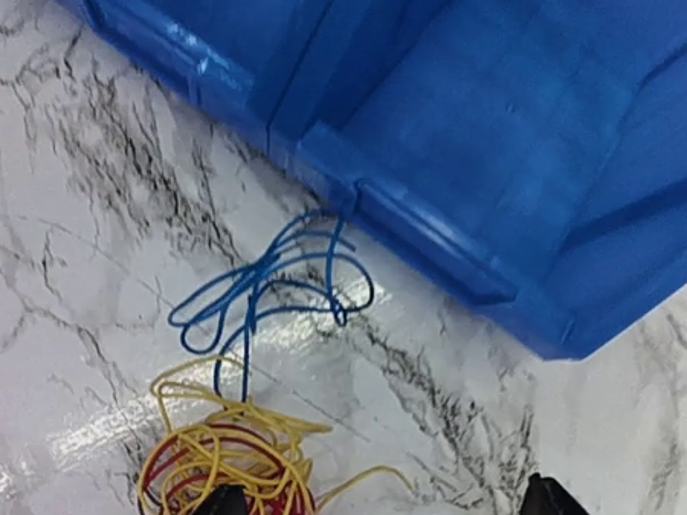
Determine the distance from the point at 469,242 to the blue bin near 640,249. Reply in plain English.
The distance from the point at 469,242 to the blue bin near 640,249 is 67 mm.
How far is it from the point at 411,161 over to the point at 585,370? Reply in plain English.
The Euclidean distance from the point at 411,161 to the point at 585,370 measures 140 mm.
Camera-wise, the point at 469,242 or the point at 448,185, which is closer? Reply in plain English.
When the point at 469,242 and the point at 448,185 are compared by distance to the camera, the closer is the point at 469,242.
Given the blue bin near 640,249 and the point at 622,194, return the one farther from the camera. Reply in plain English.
Ranking the blue bin near 640,249 and the point at 622,194 by depth, the farther comes out as the point at 622,194.
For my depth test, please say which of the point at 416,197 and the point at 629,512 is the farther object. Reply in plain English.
Between the point at 629,512 and the point at 416,197, the one that lies farther from the camera is the point at 629,512.
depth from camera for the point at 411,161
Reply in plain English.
The camera sees the point at 411,161 at a depth of 253 mm.
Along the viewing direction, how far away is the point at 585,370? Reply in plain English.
Along the camera's viewing axis, the point at 585,370 is 248 mm out.
